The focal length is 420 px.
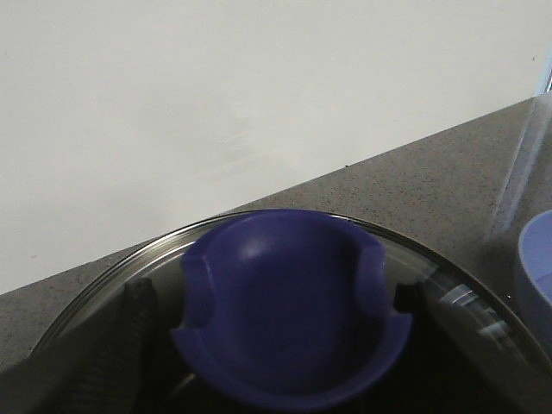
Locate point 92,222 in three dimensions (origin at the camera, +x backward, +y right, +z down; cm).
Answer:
(-36.7, -15.8, 2.8)

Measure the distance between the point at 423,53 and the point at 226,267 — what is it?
1.417 feet

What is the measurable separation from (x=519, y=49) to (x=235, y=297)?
1.955 ft

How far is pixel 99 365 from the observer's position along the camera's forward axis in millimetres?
77

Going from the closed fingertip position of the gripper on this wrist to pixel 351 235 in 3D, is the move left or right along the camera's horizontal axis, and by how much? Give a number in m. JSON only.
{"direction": "right", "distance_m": 0.022}

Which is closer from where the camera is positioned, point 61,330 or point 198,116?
point 61,330

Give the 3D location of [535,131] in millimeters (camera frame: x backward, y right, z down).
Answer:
(-553, 333, -75)

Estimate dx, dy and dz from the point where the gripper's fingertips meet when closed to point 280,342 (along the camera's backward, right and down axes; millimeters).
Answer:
(11, 1, 5)

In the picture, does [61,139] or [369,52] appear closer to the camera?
[61,139]

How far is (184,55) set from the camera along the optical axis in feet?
1.106

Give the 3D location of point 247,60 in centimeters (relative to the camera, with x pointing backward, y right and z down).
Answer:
(-36.7, -2.5, -11.1)

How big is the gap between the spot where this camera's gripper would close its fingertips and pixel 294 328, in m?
0.009

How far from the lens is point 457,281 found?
17.1 centimetres

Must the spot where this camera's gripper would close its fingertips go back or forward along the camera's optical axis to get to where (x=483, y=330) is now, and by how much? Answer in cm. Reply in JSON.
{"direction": "forward", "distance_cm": 4.1}

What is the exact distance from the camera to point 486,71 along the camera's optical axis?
0.549 m

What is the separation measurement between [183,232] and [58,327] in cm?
6.1

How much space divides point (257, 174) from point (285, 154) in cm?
3.6

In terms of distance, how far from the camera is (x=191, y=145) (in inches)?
14.94

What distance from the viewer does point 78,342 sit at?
3.12 inches

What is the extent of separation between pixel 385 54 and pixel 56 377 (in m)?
0.440

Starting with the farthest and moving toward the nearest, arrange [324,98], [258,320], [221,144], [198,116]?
[324,98] > [221,144] > [198,116] > [258,320]

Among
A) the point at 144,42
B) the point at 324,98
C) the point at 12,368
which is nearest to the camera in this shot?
the point at 12,368

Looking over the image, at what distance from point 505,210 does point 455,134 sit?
0.149 meters

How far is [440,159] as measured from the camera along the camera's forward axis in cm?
50.4

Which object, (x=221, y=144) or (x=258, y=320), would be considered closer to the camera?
(x=258, y=320)

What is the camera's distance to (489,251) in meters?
0.384

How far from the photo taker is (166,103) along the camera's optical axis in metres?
0.348
